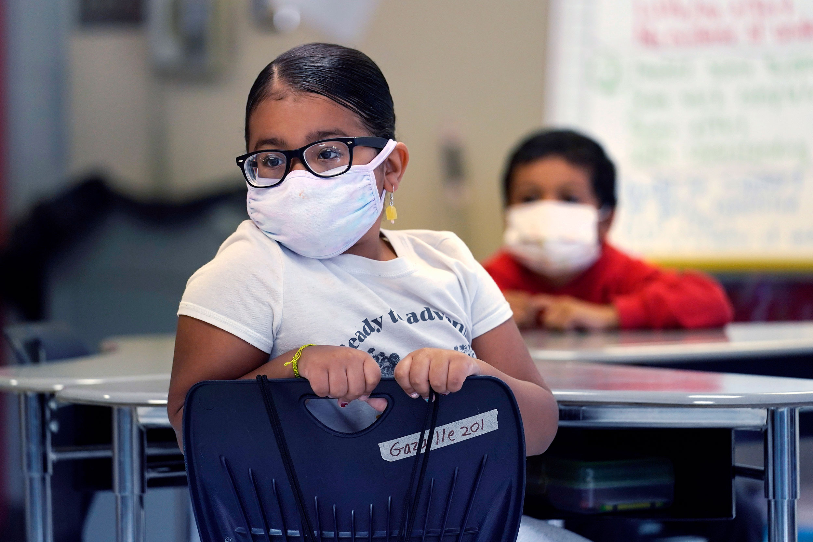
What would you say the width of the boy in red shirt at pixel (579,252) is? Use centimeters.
Roughly 38.2 cm.
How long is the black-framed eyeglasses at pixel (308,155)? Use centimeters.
Roughly 12.6 cm.
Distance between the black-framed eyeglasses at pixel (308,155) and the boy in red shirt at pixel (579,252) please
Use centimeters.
Roughly 97.8 cm.
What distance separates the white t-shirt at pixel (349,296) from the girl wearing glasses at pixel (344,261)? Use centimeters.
Roughly 3.8 cm.
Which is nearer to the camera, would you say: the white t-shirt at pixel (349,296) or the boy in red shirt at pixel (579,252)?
The white t-shirt.
